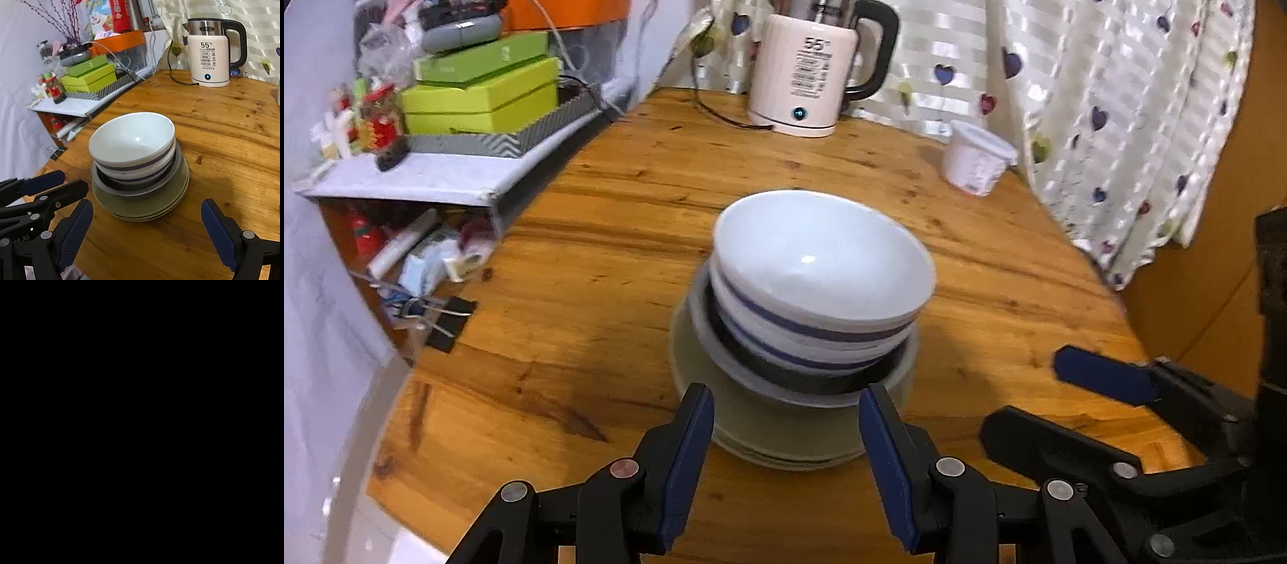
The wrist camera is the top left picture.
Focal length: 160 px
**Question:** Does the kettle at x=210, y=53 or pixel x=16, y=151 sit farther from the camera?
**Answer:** pixel x=16, y=151

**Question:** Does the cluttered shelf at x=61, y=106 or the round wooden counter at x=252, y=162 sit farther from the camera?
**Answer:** the cluttered shelf

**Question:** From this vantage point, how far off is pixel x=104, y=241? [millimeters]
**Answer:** 201 millimeters

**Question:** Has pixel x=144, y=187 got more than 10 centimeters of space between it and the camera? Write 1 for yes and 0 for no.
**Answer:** 1

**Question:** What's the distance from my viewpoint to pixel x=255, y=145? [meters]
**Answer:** 0.268 meters

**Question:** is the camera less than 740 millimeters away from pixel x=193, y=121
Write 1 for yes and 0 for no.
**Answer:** 1

